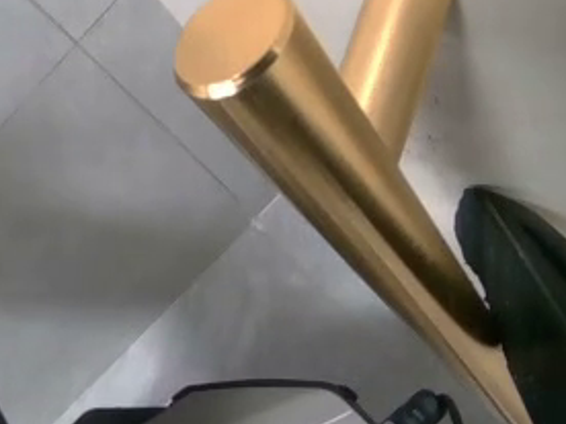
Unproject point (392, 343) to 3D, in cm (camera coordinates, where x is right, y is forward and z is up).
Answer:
(11.7, 77.8, -14.6)

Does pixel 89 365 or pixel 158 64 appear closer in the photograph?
pixel 158 64

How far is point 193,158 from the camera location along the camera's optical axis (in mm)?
782

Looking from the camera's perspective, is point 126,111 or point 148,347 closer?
point 126,111

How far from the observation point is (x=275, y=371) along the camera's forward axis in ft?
2.706

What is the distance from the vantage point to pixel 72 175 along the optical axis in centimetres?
70.3

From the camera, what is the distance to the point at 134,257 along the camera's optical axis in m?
0.835

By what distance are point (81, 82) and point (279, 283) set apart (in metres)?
0.376

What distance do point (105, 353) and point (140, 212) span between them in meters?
0.261

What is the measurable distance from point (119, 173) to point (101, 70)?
0.447 ft

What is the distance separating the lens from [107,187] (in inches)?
29.14

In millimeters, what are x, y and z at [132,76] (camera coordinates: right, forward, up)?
(-152, 663, 137)

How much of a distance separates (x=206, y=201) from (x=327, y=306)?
19.5 centimetres

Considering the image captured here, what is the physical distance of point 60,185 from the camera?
27.68 inches

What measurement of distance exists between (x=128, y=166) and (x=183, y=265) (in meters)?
0.204

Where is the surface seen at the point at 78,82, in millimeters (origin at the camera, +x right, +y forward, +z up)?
(-199, 634, 127)

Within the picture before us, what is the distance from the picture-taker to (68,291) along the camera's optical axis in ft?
2.682

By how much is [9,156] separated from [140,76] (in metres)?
0.157

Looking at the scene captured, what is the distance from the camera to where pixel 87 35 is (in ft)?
1.991

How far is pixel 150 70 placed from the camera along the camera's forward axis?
0.669 m

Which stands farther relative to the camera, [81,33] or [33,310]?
[33,310]
